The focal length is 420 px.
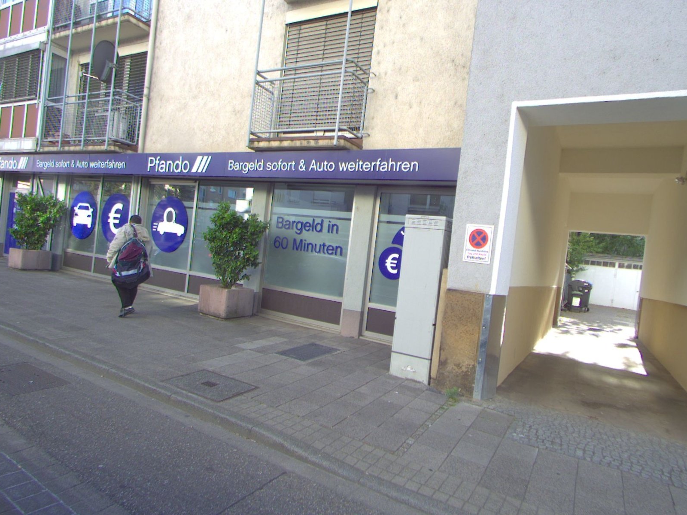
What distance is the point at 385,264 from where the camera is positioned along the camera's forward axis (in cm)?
679

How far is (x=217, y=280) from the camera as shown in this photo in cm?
866

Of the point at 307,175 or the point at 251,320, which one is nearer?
the point at 307,175

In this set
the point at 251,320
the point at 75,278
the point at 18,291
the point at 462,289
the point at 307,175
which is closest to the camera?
the point at 462,289

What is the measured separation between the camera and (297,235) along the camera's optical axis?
7792mm

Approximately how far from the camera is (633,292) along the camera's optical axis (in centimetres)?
2447

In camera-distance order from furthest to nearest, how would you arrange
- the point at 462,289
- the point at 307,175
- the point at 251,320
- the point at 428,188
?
the point at 251,320 → the point at 307,175 → the point at 428,188 → the point at 462,289

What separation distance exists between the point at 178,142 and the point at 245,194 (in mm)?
2120

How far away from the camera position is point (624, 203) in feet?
40.8

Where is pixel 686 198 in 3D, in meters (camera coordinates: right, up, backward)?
(6.20, 1.02, -7.35)

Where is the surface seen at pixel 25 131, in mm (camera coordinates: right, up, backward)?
(-8307, 3177, -11688)

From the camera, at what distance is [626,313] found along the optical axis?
2144 centimetres

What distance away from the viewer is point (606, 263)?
30855 millimetres

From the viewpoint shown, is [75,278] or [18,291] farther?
[75,278]

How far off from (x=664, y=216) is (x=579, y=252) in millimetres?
17635

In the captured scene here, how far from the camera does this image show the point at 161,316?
7172 mm

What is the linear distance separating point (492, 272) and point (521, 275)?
1.52m

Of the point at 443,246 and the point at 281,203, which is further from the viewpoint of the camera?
the point at 281,203

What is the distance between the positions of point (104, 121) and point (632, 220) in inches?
567

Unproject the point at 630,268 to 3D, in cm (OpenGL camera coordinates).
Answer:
(2104, -81, -2992)

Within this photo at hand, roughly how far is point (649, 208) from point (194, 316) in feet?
41.8

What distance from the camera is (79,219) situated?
1135cm

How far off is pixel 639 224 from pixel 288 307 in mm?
10966
